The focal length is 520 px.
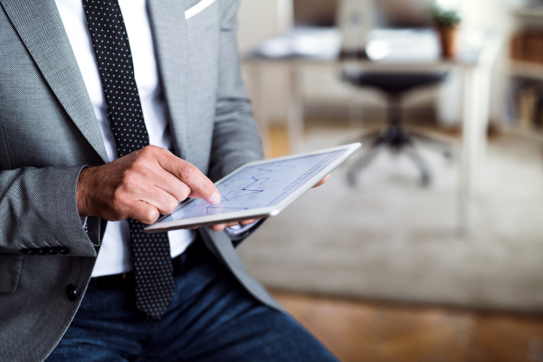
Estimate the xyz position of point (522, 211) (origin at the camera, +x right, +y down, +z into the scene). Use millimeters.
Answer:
(1327, 160, 2773)

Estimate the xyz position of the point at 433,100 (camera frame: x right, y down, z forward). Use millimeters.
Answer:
(1341, -665, 4355)

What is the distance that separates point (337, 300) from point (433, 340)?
0.43m

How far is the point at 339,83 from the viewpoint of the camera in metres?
4.46

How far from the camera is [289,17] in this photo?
3830 mm

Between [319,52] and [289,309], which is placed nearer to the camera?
[289,309]

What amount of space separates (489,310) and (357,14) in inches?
60.5

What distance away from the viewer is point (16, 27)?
2.63ft

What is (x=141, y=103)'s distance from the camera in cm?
95

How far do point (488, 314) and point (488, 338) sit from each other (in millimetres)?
149

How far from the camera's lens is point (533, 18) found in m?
3.71

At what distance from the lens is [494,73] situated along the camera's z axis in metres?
4.02

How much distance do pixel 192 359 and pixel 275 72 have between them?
3827 mm

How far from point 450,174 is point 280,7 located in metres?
1.94

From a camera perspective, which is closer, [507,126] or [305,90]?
[507,126]

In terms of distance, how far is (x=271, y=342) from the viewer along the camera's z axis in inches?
37.6

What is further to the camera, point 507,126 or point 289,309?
point 507,126

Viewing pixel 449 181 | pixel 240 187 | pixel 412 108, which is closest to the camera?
pixel 240 187

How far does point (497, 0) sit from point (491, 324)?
279cm

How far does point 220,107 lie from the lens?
114cm

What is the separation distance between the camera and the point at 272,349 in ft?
3.10

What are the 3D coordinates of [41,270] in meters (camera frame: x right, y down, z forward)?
(-0.40, 0.16, 0.92)

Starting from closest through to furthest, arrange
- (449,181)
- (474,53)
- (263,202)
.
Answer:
(263,202)
(474,53)
(449,181)
